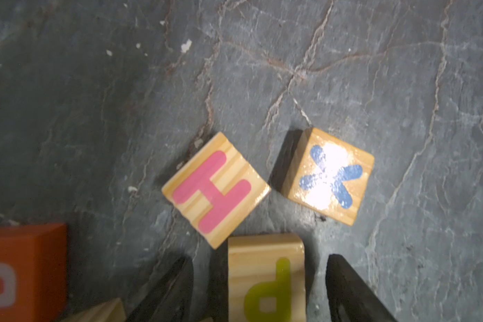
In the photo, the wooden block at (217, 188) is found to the left of the gripper.
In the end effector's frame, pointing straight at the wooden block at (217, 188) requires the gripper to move up.
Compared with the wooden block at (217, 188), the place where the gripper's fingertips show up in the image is lower.
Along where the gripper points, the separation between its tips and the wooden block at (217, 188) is 0.8 cm.
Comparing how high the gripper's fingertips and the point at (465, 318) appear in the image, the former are higher.
